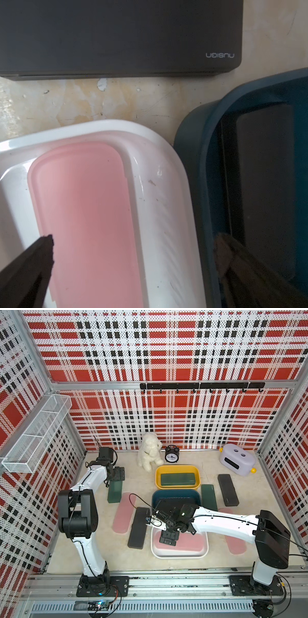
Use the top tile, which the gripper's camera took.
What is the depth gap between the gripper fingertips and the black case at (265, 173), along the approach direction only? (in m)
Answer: 0.080
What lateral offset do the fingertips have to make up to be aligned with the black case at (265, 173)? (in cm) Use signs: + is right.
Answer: 12.9
